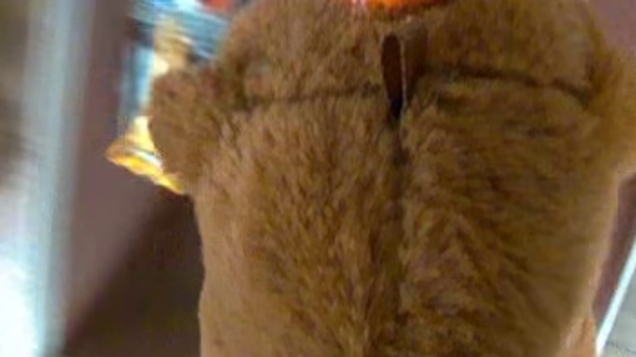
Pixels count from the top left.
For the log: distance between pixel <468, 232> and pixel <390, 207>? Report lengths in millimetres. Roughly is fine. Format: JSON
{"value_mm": 10}
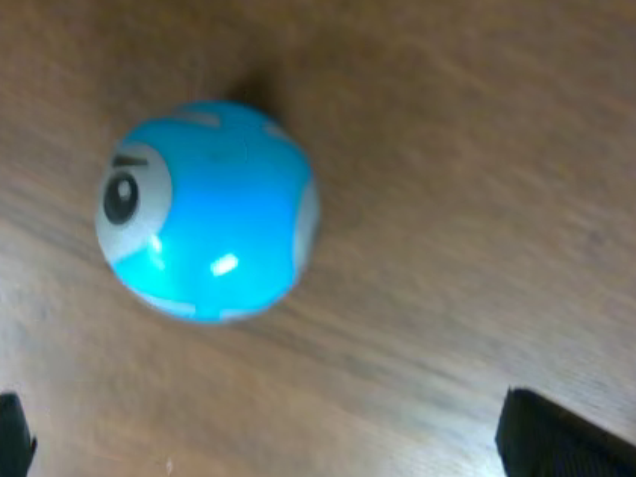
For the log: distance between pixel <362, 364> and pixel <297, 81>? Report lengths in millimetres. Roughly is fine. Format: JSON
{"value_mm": 104}
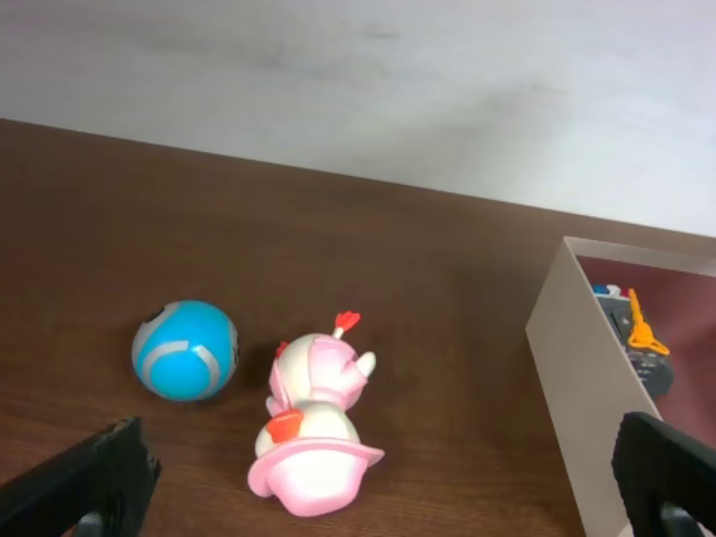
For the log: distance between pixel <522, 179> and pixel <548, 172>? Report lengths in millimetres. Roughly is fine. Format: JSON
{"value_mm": 32}
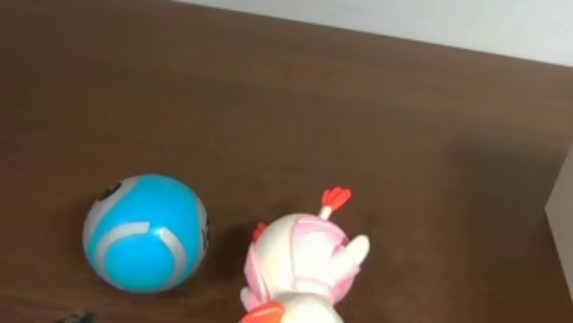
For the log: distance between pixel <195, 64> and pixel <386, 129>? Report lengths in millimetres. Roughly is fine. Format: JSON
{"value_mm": 184}
